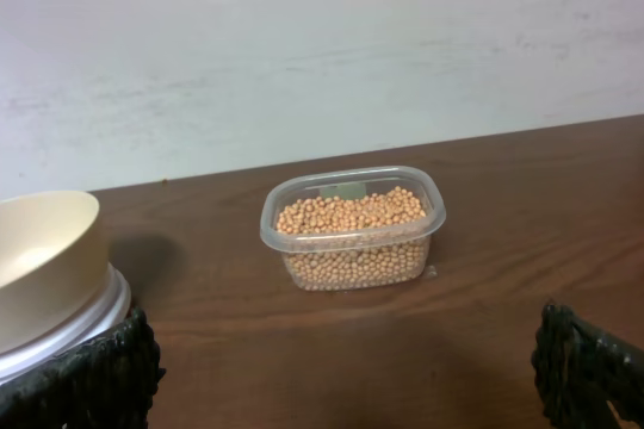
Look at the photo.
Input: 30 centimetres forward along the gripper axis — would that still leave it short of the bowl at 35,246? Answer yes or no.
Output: No
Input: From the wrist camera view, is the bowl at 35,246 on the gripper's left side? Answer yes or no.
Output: Yes
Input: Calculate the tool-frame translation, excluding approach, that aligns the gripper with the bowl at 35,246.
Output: 29.9 centimetres left, then 11.4 centimetres down
